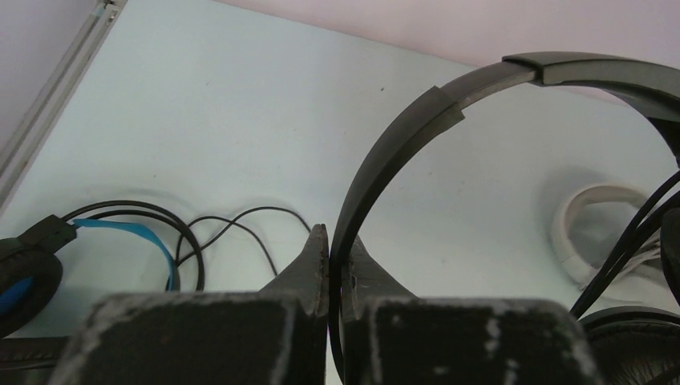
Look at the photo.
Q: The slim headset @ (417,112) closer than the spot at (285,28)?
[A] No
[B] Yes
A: B
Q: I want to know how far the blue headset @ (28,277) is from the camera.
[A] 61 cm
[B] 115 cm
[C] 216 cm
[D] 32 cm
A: D
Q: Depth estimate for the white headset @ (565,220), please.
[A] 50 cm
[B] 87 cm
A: A
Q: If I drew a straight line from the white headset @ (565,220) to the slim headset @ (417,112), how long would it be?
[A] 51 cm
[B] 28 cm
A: A
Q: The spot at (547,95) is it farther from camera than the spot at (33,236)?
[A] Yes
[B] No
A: A
